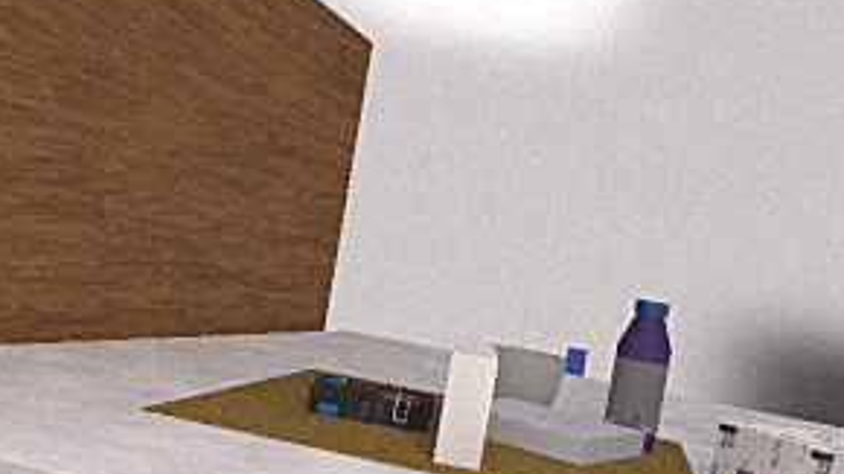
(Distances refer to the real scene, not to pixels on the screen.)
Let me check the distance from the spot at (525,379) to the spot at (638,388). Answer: 128 millimeters
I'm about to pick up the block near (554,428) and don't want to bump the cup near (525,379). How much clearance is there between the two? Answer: 35 millimeters
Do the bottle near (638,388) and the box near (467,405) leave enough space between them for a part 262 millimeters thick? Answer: No
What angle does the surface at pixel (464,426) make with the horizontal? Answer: 90 deg
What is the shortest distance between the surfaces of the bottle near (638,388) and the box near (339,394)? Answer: 167 millimeters
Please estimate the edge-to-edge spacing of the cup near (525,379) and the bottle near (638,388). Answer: 76 millimeters
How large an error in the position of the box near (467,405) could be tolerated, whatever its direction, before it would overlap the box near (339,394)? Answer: 10 millimeters
